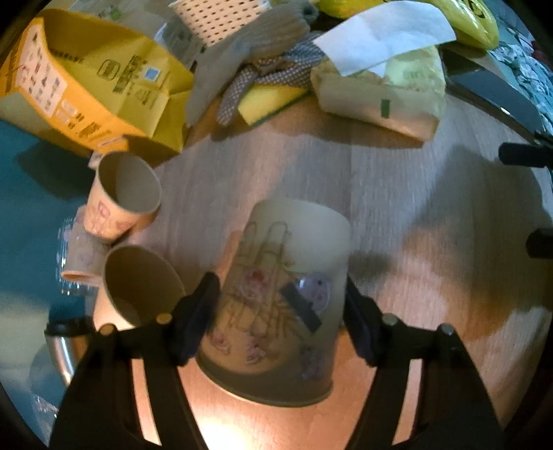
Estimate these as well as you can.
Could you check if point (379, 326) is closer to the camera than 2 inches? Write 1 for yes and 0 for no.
0

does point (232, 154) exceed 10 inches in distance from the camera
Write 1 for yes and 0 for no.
0

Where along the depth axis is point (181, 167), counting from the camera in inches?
7.4 inches

